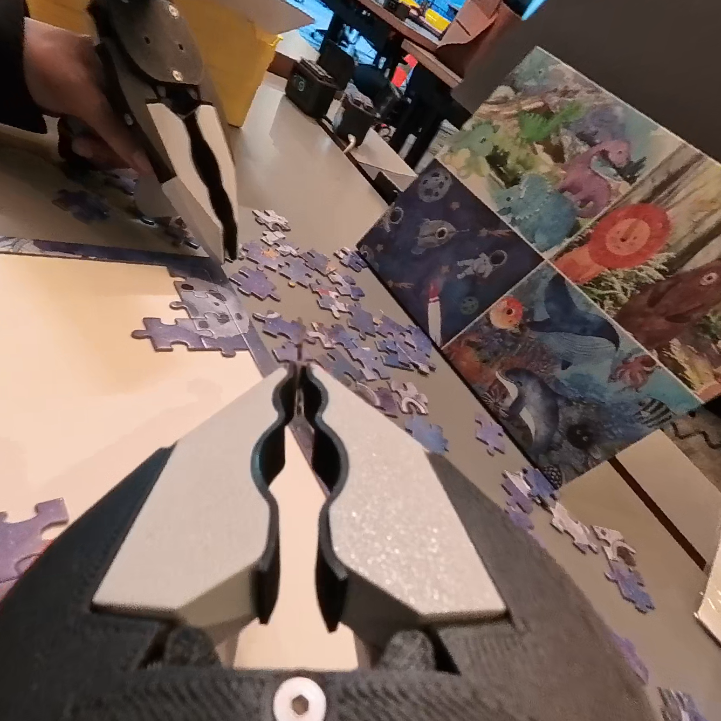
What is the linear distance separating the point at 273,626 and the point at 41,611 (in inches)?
5.61

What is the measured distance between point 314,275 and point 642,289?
0.253 metres

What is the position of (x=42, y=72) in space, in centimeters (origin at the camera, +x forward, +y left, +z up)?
(26.3, 19.9, 17.6)

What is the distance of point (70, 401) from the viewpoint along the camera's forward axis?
193 mm

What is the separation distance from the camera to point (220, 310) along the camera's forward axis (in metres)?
0.298

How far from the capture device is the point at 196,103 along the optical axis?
0.991ft

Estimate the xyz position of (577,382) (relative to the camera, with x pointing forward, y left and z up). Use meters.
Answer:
(0.367, -0.164, -0.021)

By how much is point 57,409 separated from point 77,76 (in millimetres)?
213

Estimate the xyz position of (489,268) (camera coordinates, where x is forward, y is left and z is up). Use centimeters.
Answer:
(41.3, -10.7, 7.7)

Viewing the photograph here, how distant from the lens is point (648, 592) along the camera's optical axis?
1.090 feet

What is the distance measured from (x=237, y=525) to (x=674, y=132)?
46.1 cm

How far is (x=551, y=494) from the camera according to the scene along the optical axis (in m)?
0.352

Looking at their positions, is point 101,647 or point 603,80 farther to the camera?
point 603,80

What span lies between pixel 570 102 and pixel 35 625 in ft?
1.557

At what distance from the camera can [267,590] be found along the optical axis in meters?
0.069

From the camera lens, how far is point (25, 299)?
0.219m

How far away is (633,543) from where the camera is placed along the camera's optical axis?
36.8 cm

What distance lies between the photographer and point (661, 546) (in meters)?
0.387

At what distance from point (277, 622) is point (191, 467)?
130mm
